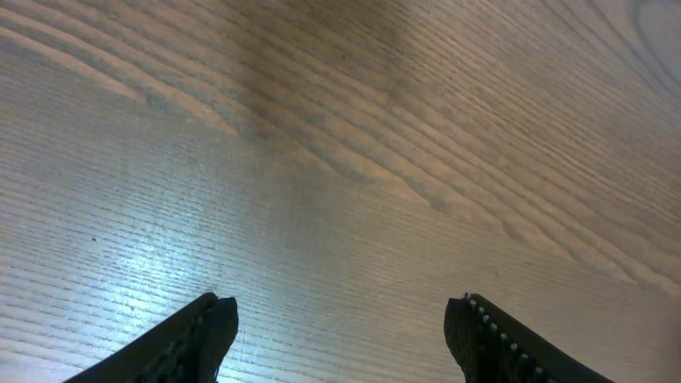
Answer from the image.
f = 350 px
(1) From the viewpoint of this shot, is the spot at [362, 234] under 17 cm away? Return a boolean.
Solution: false
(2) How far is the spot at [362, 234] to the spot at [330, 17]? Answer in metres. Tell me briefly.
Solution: The 3D distance between the spot at [362, 234] and the spot at [330, 17] comes to 0.161 m.
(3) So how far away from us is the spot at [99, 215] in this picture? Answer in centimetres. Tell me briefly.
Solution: Relative to the camera, the spot at [99, 215] sits at a depth of 21.6 cm.
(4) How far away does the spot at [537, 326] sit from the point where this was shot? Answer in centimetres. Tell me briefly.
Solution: Looking through the camera, the spot at [537, 326] is about 34.7 cm away.
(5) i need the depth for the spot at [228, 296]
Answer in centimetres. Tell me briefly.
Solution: From where the picture was taken, the spot at [228, 296] is about 24.8 cm away.
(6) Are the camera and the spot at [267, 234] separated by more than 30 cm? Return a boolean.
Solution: false
